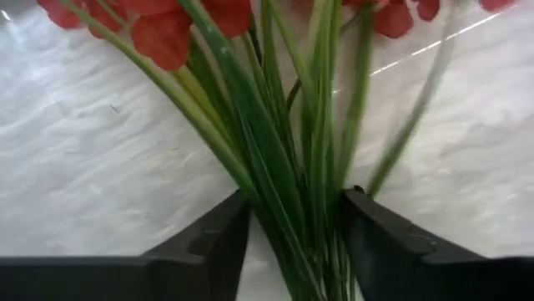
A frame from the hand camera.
1. To point the jaws dead-on at the red-blossom spray near [275, 109], how much should they move horizontally and vertically in the end effector's frame?
Move 0.8 cm left and 3.7 cm up.
